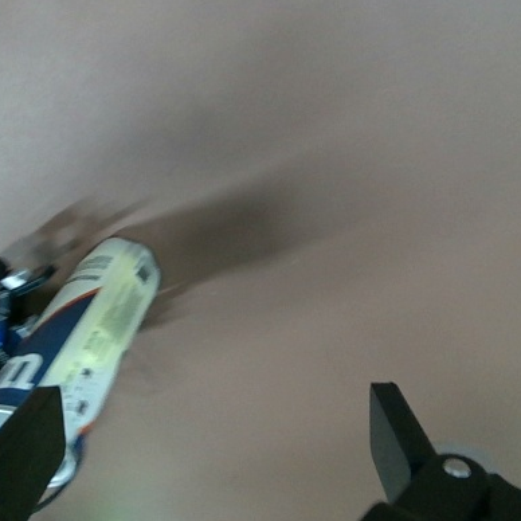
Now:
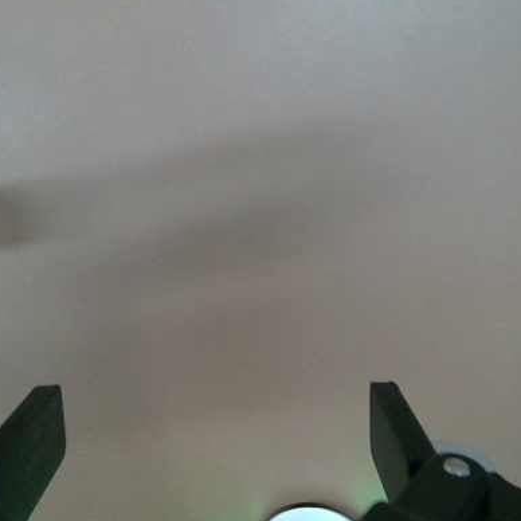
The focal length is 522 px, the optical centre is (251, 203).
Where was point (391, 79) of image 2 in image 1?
out of view
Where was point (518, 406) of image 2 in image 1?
out of view
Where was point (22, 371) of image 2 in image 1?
[310, 386]
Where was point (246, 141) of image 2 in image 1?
out of view
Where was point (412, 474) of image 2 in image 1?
on the gripper
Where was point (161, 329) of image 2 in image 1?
[489, 302]
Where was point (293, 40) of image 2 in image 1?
out of view
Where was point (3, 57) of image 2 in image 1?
[188, 6]
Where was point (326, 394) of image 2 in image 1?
out of view
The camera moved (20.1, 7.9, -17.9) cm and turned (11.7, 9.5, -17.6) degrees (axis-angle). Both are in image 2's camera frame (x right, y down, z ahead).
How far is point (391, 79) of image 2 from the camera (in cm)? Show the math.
In image 1: out of view, so can't triangulate
Depth by eye ≈ 54.4 cm
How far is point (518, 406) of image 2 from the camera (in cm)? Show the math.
In image 1: out of view, so can't triangulate
Depth by eye ≈ 62.9 cm
